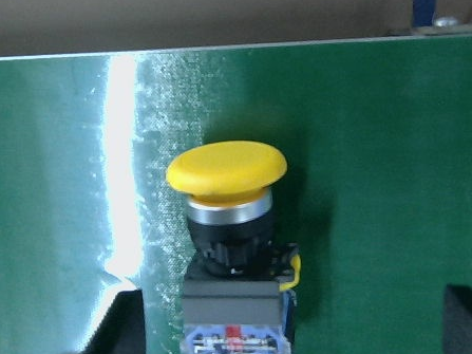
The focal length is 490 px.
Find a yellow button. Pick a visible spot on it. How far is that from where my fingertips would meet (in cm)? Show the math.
Where the fingertips would meet: pixel (290, 298), depth ≈ 16.0 cm
Yellow button: pixel (227, 173), depth ≈ 15.6 cm
Ahead = object depth − fingertip depth = 15.6 − 16.0 = -0.4 cm
Right of the fingertips ≈ -2.0 cm
Down from the fingertips ≈ -4.1 cm
Total distance = √(ahead² + right² + down²) = √((-0.4)² + (-2.0)² + (-4.1)²) = 4.6 cm
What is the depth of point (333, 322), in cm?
18.7
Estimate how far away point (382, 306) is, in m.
0.18
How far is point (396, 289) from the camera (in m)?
0.18
